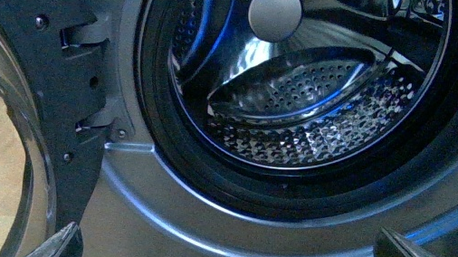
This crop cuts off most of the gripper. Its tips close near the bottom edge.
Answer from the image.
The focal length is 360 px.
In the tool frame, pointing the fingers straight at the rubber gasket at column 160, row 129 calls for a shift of 4.5 cm left and 10.1 cm down.
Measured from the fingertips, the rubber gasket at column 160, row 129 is 33.4 cm away.
